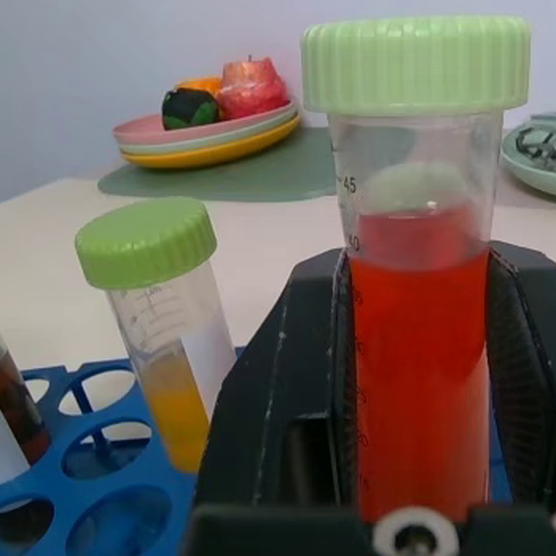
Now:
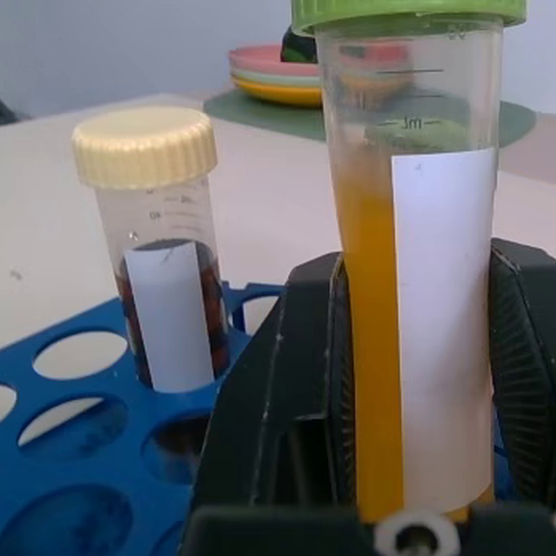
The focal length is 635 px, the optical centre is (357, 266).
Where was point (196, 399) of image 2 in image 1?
[8, 489]
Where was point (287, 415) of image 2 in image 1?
on the gripper
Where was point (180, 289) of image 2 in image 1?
out of view
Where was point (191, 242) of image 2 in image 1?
out of view
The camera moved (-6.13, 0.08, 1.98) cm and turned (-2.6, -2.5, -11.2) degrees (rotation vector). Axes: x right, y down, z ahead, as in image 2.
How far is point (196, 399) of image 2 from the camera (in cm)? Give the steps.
Match in image 1: (8, 489)
Lens distortion: small
Corrected for the turn = (8, 489) rotated by (2.6, 2.5, 11.2) degrees = (15, 386)
Parallax in x = 15 - 196 = -181 px
Pixels from centre = 15 - 357 = -342 px
Depth = (focal length * move right - pixels from centre * move ahead) / parallax = (635 * (-6.13) - (-342) * 1.98) / (-181) = (-3892.55 - (-677.16)) / (-181) = -3215.39 / (-181) = 17.8 cm
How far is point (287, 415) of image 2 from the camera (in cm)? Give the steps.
Match in image 1: it moves with the camera, so can't triangulate
Estimated depth ≈ 6.6 cm
